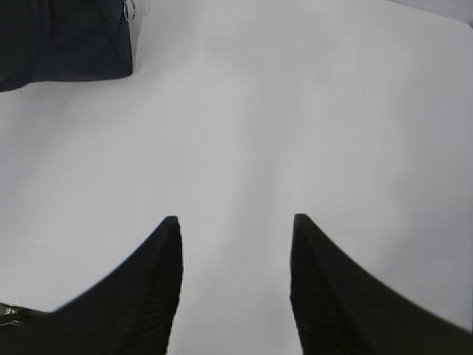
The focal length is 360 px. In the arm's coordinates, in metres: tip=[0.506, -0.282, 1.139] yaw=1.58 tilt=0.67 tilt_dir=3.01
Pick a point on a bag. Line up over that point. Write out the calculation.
Bag: pixel (67, 41)
Going straight down, the gripper lands at: (200, 249)
Offset right in the picture ≈ -0.152 m
Offset up in the picture ≈ 0.226 m
Picture right, in the arm's axes = (cos(yaw), sin(yaw)) = (cos(1.58), sin(1.58)) = (-0.009, 1.000)
Picture up, in the arm's axes = (-sin(yaw), cos(yaw)) = (-1.000, -0.009)
Move = offset right * picture right + offset up * picture up = -0.152 * (-0.009, 1.000) + 0.226 * (-1.000, -0.009) = (-0.225, -0.154) m
Target = tip + move = (0.506, -0.282) + (-0.225, -0.154) = (0.281, -0.436) m
Length of the move = sqrt((-0.225)^2 + (-0.154)^2) = 0.273 m
Lined up before moving (within 0.02 m)? 0.273 >= 0.02, so no
